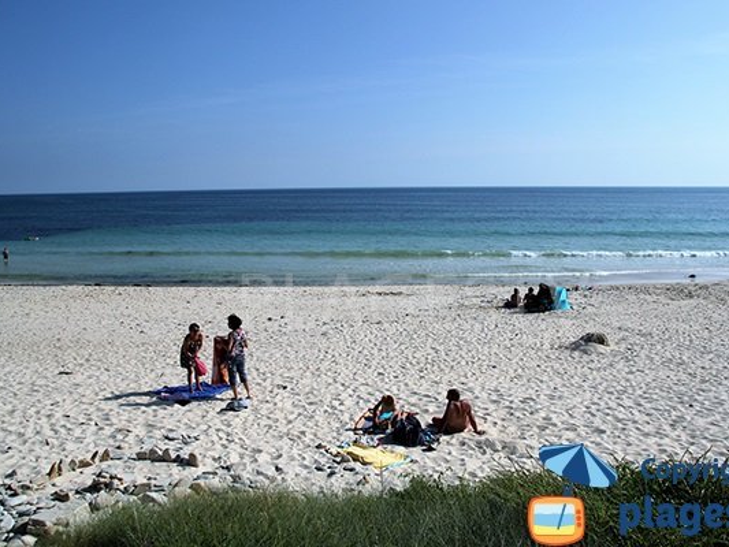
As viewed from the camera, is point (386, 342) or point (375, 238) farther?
point (375, 238)

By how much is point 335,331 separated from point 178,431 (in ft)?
24.4

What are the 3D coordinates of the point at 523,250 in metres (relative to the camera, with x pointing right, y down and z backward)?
(9.73, -1.38, -37.97)

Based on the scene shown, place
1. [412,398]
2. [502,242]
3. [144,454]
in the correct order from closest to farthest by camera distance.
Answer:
1. [144,454]
2. [412,398]
3. [502,242]

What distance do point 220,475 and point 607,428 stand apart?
5148mm

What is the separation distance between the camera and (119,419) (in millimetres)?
9093

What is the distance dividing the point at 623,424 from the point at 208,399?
245 inches

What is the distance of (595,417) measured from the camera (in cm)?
892

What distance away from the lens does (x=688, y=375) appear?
11170 millimetres

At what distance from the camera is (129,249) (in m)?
40.7

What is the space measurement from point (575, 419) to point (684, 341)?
263 inches

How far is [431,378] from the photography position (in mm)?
11322

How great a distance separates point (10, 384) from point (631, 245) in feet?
126

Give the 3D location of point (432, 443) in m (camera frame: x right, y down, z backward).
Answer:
(0.87, 2.16, -7.90)

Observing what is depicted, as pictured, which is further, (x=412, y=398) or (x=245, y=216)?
(x=245, y=216)

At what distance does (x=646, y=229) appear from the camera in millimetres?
51681

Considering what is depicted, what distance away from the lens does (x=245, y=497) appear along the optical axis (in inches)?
204

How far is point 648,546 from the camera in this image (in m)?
3.87

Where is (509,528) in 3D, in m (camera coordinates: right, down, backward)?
(1.01, 1.78, -4.33)

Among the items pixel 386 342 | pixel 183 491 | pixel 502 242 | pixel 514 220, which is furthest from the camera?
pixel 514 220

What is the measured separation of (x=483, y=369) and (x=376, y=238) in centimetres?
3483

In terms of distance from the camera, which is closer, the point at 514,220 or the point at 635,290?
the point at 635,290

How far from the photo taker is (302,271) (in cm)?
3039
